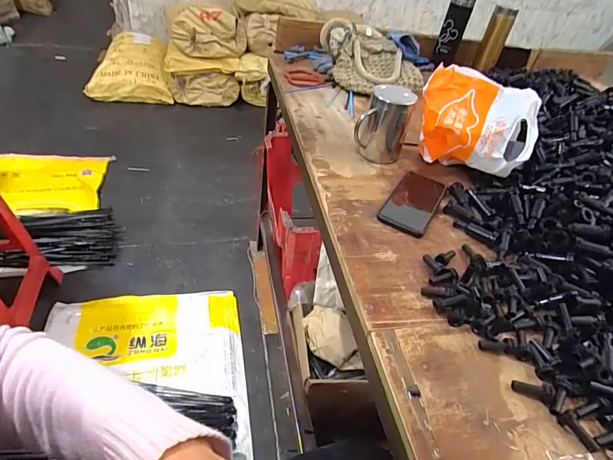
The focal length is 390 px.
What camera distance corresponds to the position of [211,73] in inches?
83.88

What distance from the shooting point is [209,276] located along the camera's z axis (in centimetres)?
139.8

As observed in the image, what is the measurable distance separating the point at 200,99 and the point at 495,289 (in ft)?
6.769

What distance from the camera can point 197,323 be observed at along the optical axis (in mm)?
1253

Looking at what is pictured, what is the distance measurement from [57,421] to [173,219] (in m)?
1.377

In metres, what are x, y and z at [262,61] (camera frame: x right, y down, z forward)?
(-0.238, -0.913, 2.101)

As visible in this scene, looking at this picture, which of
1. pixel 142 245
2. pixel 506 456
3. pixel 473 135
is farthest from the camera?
pixel 142 245

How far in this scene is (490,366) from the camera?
429mm

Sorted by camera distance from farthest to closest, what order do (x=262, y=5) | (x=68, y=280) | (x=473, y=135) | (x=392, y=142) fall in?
(x=262, y=5), (x=68, y=280), (x=392, y=142), (x=473, y=135)

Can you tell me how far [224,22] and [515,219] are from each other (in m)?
1.879

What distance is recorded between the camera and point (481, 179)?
687 millimetres

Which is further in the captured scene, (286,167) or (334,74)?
(286,167)

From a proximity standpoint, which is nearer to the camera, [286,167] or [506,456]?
[506,456]

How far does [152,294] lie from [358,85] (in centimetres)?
93.8

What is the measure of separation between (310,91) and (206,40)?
4.596 feet

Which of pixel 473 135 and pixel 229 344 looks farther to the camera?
pixel 229 344

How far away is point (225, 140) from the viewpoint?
2.018 meters

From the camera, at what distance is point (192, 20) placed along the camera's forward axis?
6.432ft

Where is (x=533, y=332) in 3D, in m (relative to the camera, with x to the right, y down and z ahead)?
(0.271, 0.122, 0.465)

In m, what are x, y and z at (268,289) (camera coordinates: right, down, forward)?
(-0.134, 0.206, 1.359)

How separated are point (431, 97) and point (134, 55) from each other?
2017 millimetres

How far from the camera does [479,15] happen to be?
2.430 meters

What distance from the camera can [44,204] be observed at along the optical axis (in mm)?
1484
